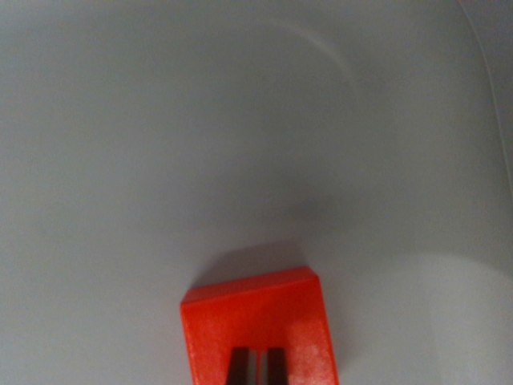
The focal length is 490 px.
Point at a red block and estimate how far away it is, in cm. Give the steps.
Location: (260, 313)
Edges: (188, 349), (327, 324)
Size in pixels = √((327 − 188)² + (349 − 324)²) = 141 px
Physical size ≈ 4.3 cm
Distance = focal length × physical size ÷ size in pixels = 490 × 4.3 ÷ 141 = 14.9 cm
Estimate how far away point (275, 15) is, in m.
0.17
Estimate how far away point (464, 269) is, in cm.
17.4
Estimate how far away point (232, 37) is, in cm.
16.8
